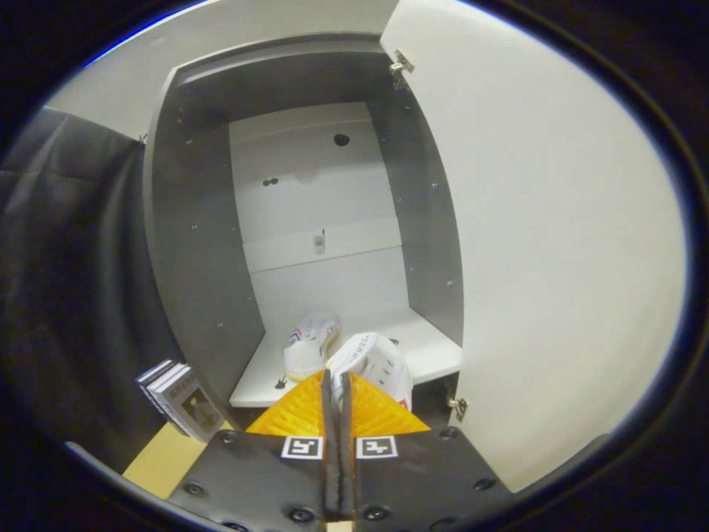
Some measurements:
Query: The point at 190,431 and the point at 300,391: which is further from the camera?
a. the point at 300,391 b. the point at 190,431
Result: b.
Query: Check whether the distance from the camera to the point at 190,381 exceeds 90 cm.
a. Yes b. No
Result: b.
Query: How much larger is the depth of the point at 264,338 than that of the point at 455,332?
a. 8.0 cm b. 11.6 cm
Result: b.
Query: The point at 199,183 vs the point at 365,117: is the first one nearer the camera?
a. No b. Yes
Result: b.
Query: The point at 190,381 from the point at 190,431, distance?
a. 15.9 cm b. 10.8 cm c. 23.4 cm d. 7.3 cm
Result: a.
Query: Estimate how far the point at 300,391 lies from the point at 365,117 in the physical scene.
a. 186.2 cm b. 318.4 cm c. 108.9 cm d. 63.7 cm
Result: d.
